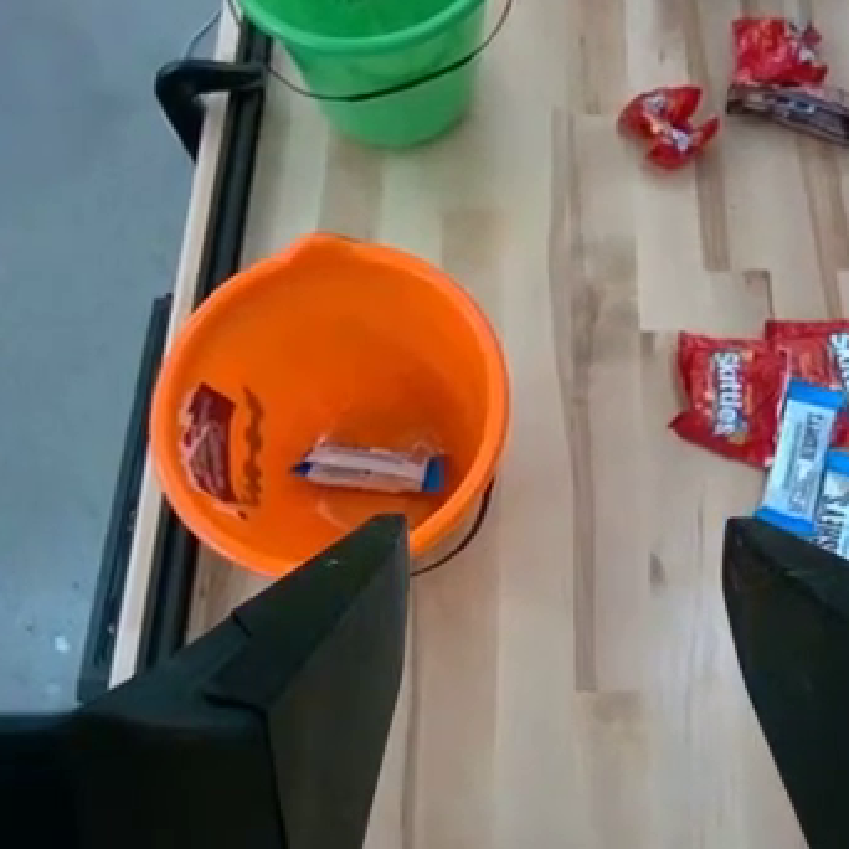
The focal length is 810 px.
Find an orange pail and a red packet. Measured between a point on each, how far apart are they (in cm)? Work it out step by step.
Orange pail: at (336, 348), depth ≈ 46.2 cm
Red packet: at (827, 348), depth ≈ 50.7 cm
Difference across the image ≈ 30.1 cm
Depth difference = 50.7 - 46.2 = 4.5 cm
Total distance = sqrt(difference across the image^2 + depth difference^2) = sqrt(30.1^2 + 4.5^2) = 30.4 cm
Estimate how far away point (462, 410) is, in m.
0.461
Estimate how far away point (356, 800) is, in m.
0.083
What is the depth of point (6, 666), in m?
1.312
